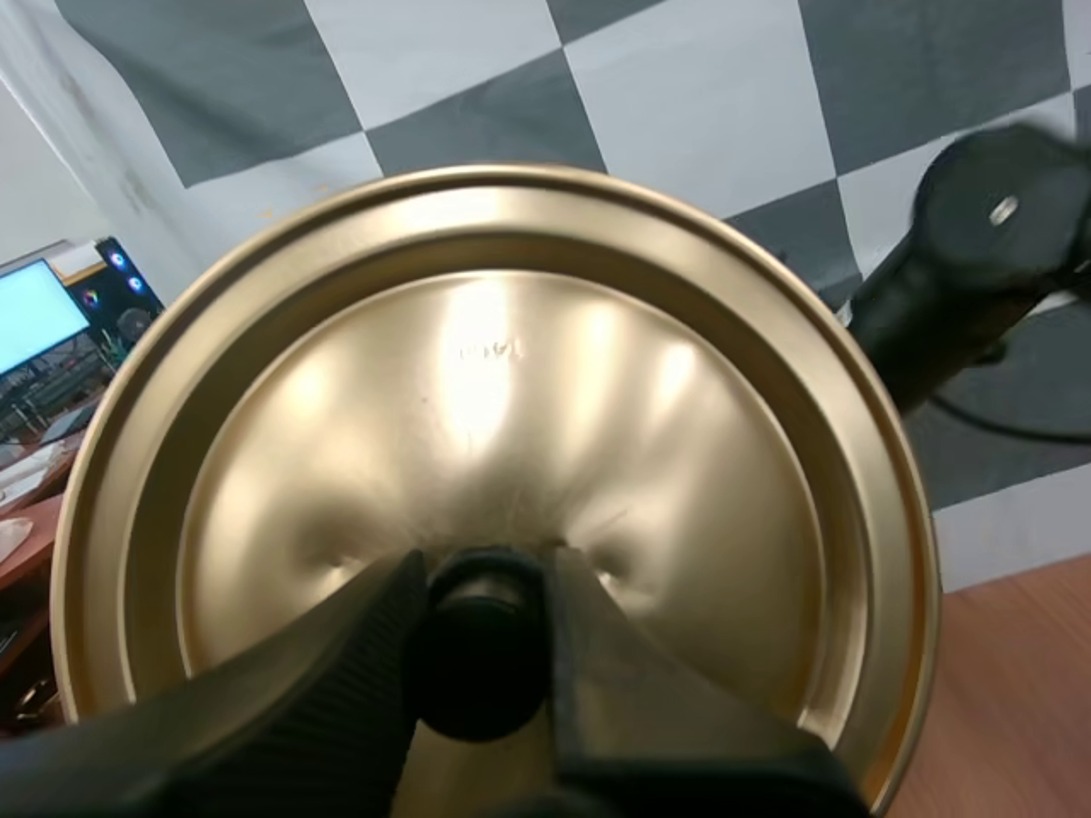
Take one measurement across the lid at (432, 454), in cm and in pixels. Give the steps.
Real span ≈ 18.1 cm
Edge pixels: (96, 418), (927, 509)
Span in the image = sqrt((927 - 96)^2 + (509 - 418)^2) = 836 px
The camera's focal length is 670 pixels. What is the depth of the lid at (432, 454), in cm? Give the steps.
Depth = focal length * real span / span in the image = 670 * 18.1 / 836 = 14.5 cm
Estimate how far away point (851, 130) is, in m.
0.478
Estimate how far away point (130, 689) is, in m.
0.141
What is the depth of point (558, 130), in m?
0.491
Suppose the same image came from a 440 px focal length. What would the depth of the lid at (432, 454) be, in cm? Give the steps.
Depth = focal length * real span / span in the image = 440 * 18.1 / 836 = 9.5 cm
